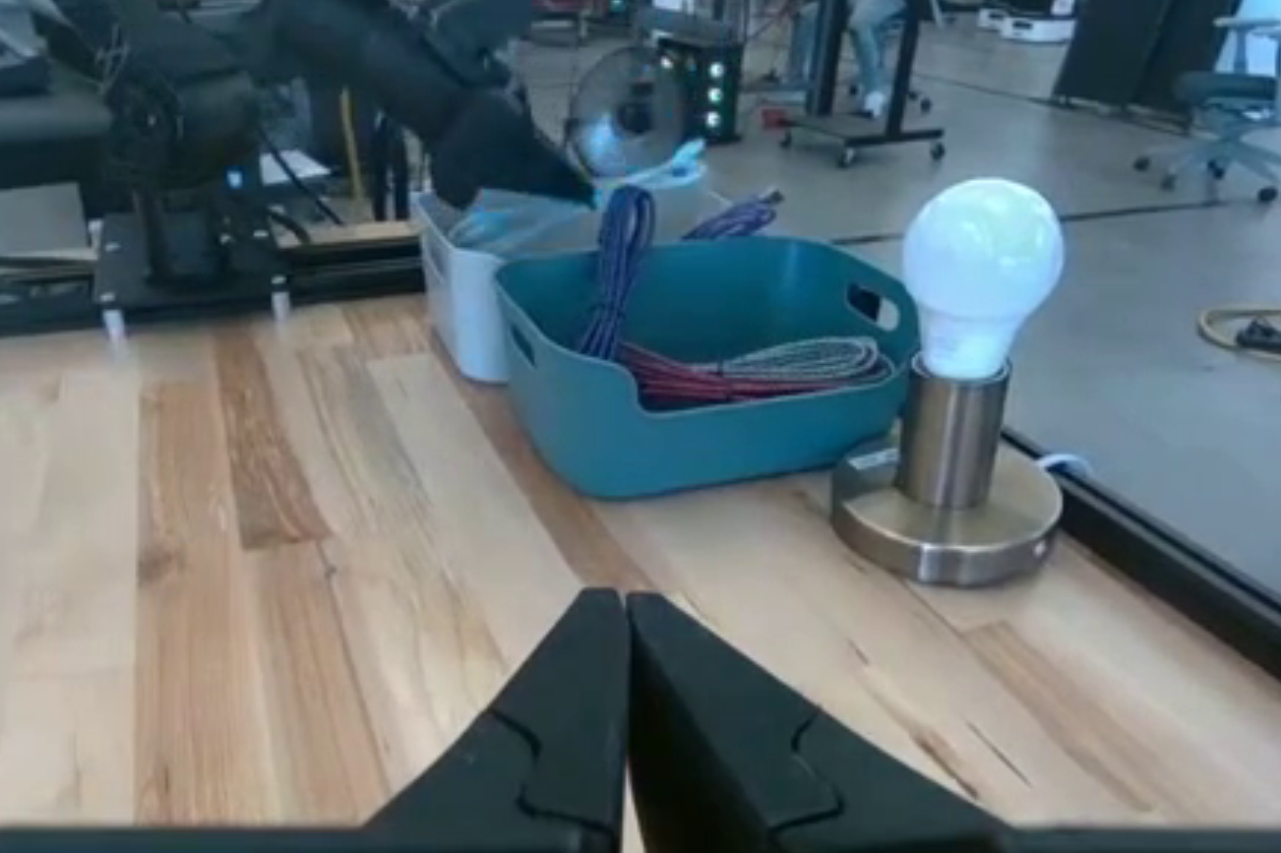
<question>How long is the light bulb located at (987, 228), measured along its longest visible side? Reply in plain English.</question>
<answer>close to 76 mm</answer>
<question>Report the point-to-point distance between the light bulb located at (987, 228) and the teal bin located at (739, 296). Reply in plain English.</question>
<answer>I'd say 209 mm.</answer>
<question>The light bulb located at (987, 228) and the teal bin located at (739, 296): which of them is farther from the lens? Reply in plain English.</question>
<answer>The teal bin, by depth.</answer>
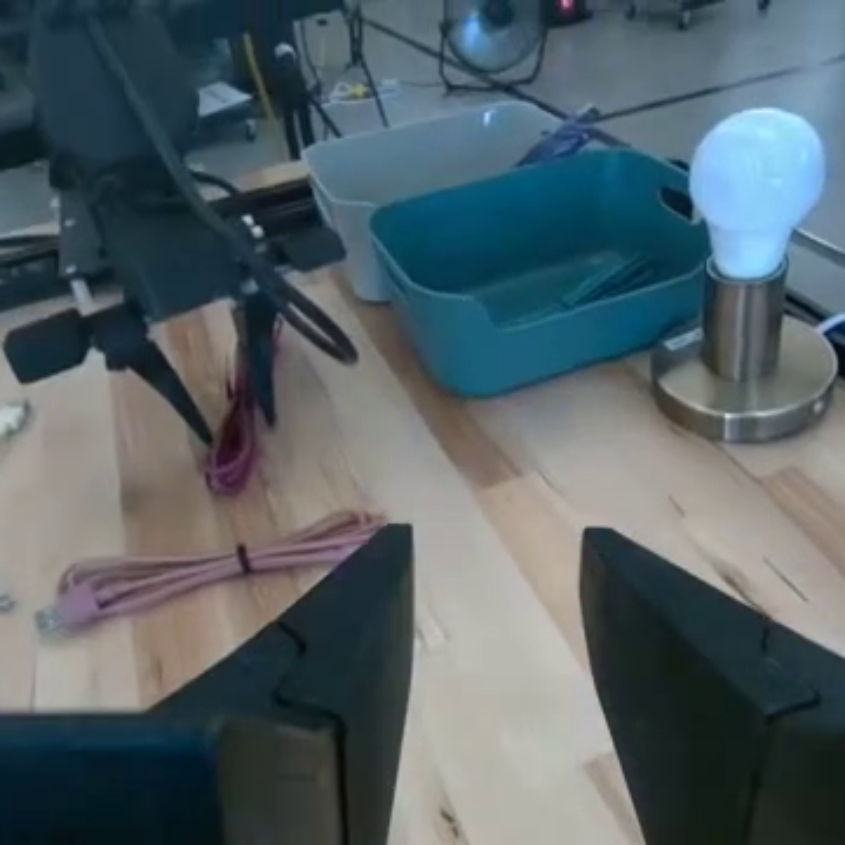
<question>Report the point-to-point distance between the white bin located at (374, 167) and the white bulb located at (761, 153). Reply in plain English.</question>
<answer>I'd say 354 mm.</answer>
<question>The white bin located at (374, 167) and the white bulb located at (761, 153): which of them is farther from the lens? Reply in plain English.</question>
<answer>The white bin, by depth.</answer>
